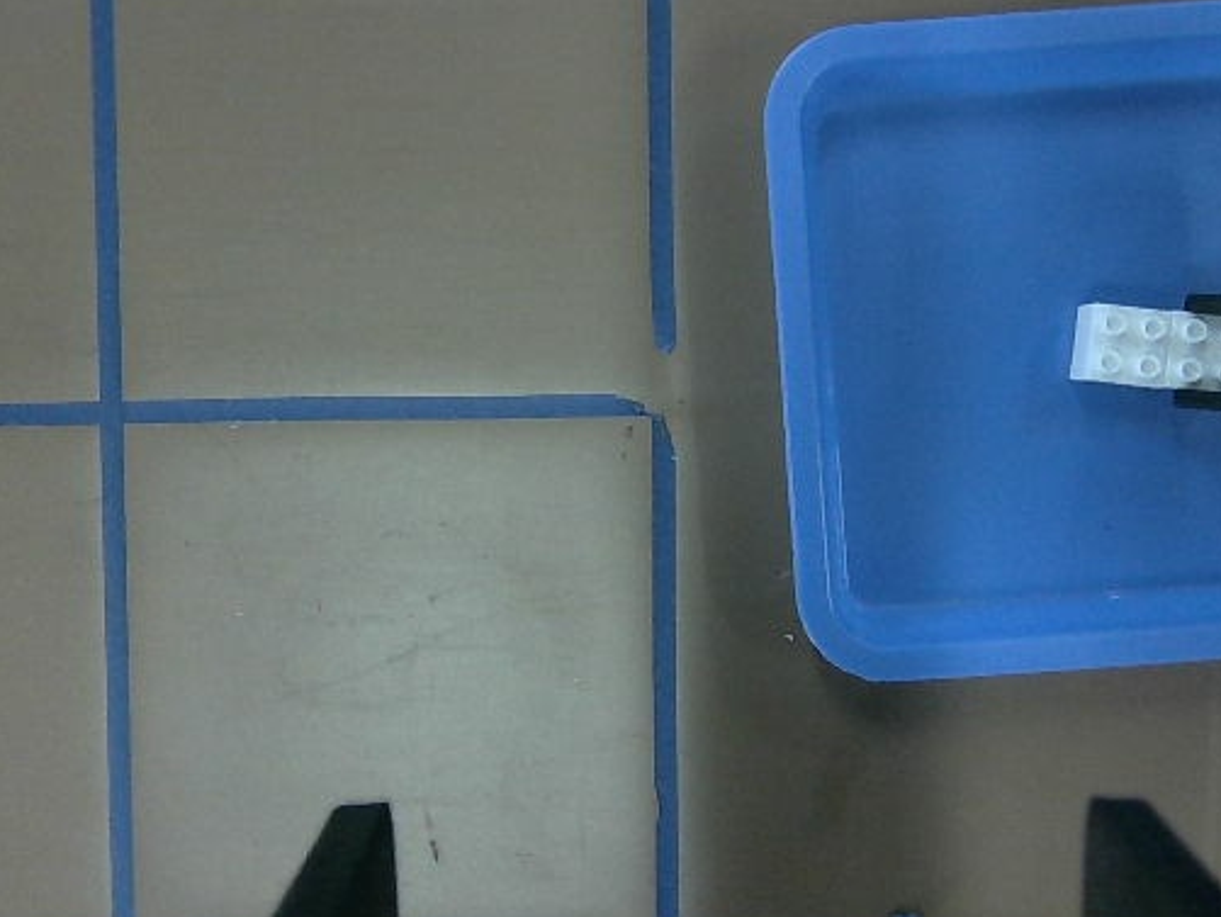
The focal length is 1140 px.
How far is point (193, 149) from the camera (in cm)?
46.9
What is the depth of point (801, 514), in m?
0.451
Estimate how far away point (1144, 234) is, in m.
0.471
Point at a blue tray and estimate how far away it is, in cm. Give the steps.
Pixel: (1005, 171)
Endpoints: (1094, 11), (1136, 662)
Span in pixels = sqrt((1136 - 1094)^2 + (662 - 11)^2) = 652 px
Physical span ≈ 25.8 cm
Depth = focal length * physical span / span in pixels = 1140 * 25.8 / 652 = 45.1 cm
